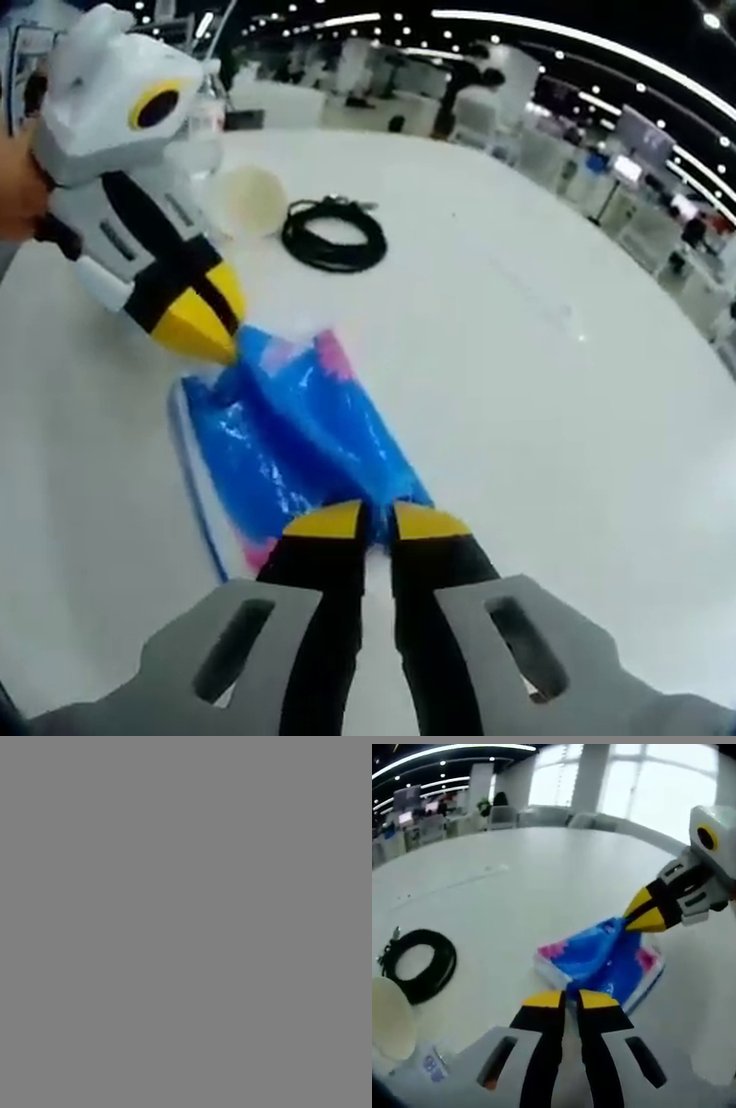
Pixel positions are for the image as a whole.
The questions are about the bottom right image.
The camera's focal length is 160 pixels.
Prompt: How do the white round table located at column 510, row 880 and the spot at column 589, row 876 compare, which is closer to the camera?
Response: white round table located at column 510, row 880

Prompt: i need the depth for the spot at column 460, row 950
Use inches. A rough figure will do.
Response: 7

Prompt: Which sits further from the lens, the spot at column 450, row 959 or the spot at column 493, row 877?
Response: spot at column 493, row 877

